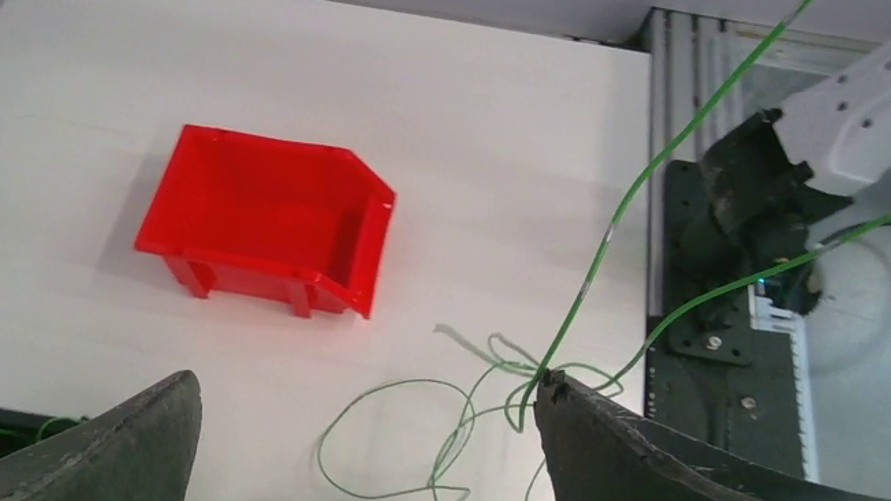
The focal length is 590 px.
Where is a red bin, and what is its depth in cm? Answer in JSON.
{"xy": [267, 219], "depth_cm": 53.3}
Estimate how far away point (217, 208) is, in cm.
53.5
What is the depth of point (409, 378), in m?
0.477
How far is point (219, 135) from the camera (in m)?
0.475
